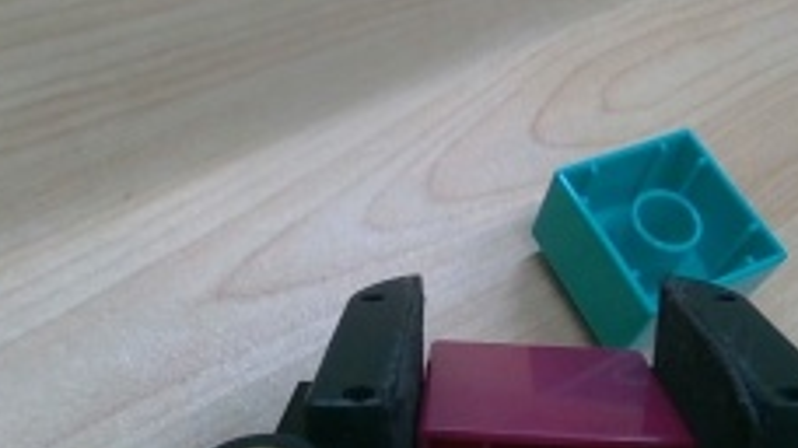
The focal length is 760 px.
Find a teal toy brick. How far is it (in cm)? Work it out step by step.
Pixel: (649, 218)
Edge pixels: (557, 279), (735, 190)
Span in the image = sqrt((735 - 557)**2 + (279 - 190)**2) = 199 px
Real span ~ 3.7 cm
Distance = focal length * real span / span in the image = 760 * 3.7 / 199 = 14.1 cm
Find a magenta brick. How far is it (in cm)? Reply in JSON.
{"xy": [554, 446], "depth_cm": 8.6}
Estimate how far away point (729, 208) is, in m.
0.14
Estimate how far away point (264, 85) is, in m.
0.16
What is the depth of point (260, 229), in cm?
14.4
